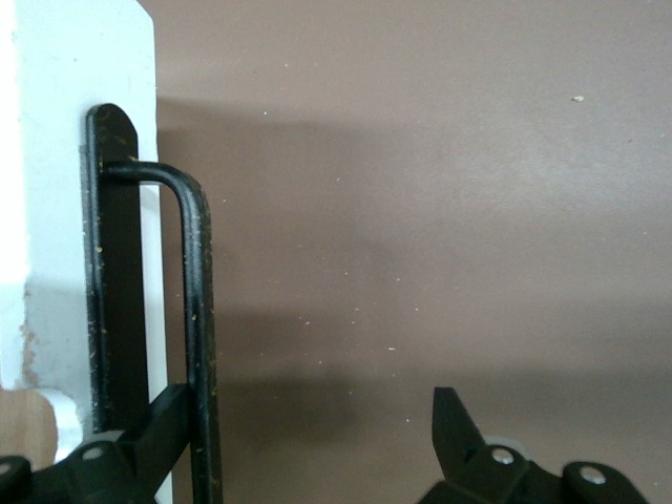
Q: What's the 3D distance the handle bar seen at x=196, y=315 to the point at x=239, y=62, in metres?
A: roughly 0.228m
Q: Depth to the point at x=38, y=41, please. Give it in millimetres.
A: Looks like 129mm.
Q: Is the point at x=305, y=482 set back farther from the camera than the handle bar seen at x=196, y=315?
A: yes
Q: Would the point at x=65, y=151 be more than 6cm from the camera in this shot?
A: yes
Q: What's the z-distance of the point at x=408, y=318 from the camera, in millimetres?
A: Close to 290mm.
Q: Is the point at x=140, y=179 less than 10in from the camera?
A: yes
